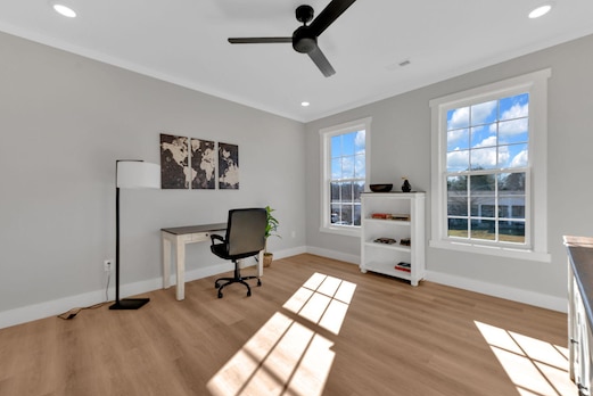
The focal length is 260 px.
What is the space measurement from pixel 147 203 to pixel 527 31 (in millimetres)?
4318

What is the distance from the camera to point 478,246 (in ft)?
9.72

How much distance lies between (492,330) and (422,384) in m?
1.05

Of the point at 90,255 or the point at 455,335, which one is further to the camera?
the point at 90,255

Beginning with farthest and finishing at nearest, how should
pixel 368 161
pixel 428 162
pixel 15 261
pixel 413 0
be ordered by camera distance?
pixel 368 161 → pixel 428 162 → pixel 15 261 → pixel 413 0

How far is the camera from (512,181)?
9.09 feet

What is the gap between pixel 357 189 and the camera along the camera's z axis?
14.4ft

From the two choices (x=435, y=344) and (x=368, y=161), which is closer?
(x=435, y=344)

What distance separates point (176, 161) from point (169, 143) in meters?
0.23

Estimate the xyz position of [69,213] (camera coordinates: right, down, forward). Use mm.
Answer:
(-2275, 155, 2636)

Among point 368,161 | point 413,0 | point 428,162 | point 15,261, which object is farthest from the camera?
point 368,161

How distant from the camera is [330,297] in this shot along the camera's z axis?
2.91 metres

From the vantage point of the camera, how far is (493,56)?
2.74 metres

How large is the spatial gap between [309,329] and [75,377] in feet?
5.42

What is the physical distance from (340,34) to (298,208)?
3.12m

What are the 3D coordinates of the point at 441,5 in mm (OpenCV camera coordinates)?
(1163, -1545, 2026)

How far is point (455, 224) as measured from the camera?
3.22 metres

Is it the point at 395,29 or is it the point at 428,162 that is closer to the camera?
the point at 395,29

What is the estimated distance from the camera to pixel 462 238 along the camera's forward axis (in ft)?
10.3

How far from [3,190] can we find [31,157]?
0.35 m

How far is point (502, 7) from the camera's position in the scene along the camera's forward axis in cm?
204

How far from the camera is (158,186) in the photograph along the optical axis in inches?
108

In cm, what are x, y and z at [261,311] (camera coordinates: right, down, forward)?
(-35, 115, 261)
